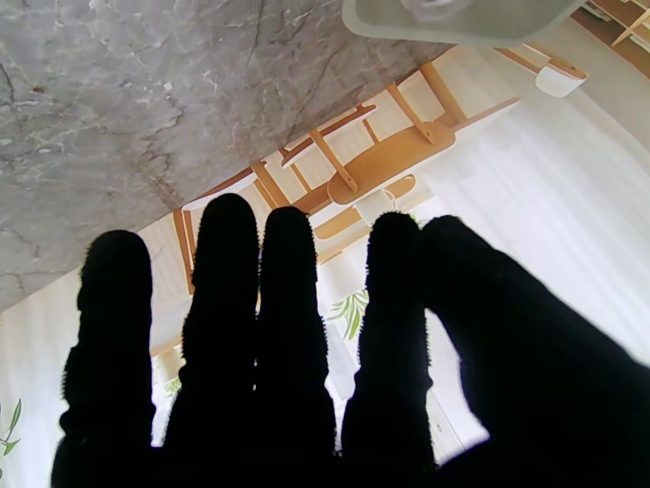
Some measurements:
which one is more distant the surface at column 600, row 300 or the tray at column 460, row 20 -> the surface at column 600, row 300
Of the surface at column 418, row 99 and the surface at column 190, row 168, which is a longer way from the camera? -> the surface at column 418, row 99
the depth at the surface at column 418, row 184? A rough figure will do. -> about 49 cm
how far away is the surface at column 408, row 125 from the tray at column 460, row 20
A rough figure will do. -> about 18 cm
